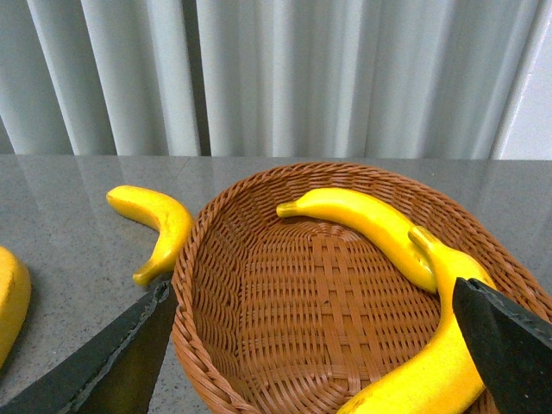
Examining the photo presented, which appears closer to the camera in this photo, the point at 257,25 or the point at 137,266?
the point at 137,266

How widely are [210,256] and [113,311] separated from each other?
0.329 ft

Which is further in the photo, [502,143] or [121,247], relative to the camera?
[502,143]

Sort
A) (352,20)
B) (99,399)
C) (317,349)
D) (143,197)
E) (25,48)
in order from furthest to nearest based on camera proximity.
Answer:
(25,48) > (352,20) > (143,197) > (317,349) > (99,399)

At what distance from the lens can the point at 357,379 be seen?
231 millimetres

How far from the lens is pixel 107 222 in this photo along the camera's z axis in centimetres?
42.3

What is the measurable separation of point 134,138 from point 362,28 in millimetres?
432

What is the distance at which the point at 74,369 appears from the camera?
64mm

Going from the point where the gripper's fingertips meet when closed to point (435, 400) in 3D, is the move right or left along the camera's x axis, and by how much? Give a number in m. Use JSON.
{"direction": "right", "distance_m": 0.076}

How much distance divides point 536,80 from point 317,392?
0.607 metres

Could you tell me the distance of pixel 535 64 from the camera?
536mm

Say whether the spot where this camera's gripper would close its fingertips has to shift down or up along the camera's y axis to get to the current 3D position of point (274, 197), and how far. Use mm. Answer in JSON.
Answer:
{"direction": "up", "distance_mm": 39}

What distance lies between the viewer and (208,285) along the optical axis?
264 millimetres

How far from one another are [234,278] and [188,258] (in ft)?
0.198

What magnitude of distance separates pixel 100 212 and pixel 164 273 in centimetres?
18.0

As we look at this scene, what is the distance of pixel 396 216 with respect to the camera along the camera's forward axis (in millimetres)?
341

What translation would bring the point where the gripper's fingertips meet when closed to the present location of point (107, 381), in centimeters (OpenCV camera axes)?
(-4.1, 1.1, -3.4)

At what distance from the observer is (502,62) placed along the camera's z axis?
1.811ft

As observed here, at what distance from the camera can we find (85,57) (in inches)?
22.39

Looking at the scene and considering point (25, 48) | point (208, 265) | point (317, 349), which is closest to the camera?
point (317, 349)

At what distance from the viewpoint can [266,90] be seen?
59.2 centimetres

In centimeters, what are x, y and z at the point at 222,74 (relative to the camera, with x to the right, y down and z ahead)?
(-9.0, -22.6, 56.5)

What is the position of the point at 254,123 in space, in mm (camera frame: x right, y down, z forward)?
(-40, -161, 632)

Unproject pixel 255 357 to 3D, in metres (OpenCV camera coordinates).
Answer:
(-0.015, 0.104, 0.243)

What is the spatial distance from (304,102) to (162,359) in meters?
0.571

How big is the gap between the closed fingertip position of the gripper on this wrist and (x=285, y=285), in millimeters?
214

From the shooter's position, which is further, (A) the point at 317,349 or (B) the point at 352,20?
(B) the point at 352,20
